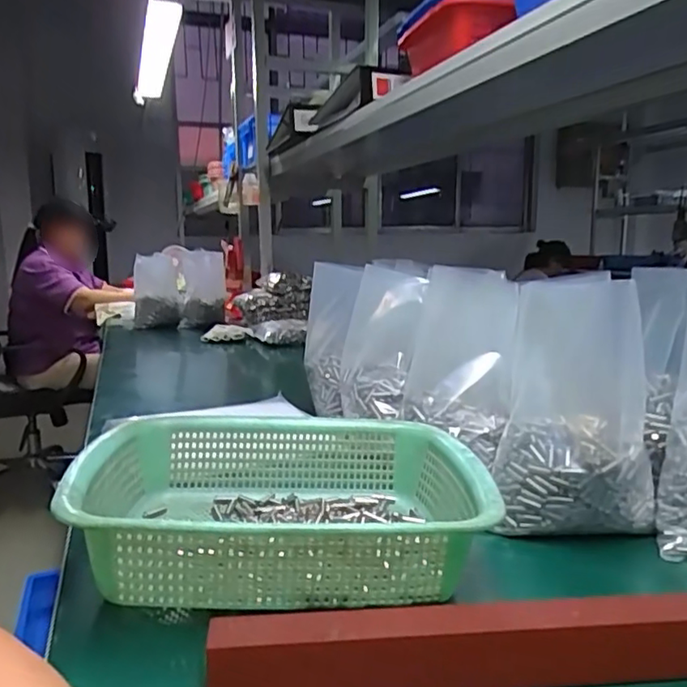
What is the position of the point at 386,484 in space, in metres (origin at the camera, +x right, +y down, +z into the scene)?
(0.041, 0.134, 0.580)

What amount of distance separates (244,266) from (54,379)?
2.907 ft

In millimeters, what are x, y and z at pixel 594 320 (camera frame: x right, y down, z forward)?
(223, -21, 539)

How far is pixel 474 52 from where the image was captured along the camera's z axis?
2.327 ft

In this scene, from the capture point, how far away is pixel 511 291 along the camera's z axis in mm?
631

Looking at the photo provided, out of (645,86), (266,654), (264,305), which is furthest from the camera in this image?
(264,305)

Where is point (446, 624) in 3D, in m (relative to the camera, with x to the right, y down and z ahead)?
(0.056, 0.153, 0.330)

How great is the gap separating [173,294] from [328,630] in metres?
1.490

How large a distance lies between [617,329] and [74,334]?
206.5 centimetres

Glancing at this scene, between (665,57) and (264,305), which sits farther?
(264,305)

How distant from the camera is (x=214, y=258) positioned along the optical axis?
5.564ft

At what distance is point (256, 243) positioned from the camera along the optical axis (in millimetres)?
1799

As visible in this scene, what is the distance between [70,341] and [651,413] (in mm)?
2077

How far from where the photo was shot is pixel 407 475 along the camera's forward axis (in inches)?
22.39

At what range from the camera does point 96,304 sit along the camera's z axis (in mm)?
2078

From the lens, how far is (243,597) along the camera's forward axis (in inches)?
15.13

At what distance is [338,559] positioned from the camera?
0.383 metres

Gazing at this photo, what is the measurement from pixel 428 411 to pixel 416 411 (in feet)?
0.054

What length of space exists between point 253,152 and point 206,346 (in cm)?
57.2

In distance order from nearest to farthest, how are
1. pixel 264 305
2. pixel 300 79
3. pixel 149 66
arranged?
pixel 264 305 < pixel 149 66 < pixel 300 79

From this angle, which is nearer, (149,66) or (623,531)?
(623,531)

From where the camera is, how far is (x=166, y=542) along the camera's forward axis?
1.196 ft

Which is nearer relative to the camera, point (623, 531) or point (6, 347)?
point (623, 531)
